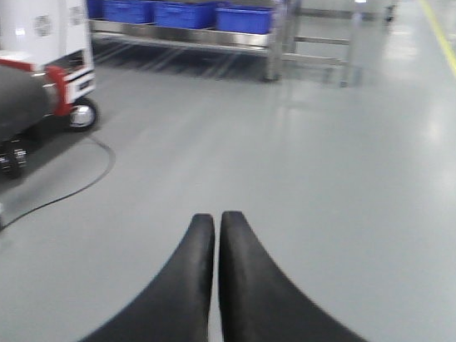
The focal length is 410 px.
To pick up the large blue rectangular plastic bin at 235,18, how wide is it across?
Options: 0.69 m | 0.26 m | 0.16 m | 0.43 m
Answer:
0.16 m
Length of the large blue rectangular plastic bin at 235,18?
Options: 0.37 m | 1.23 m | 0.67 m | 2.26 m
Answer:
0.37 m
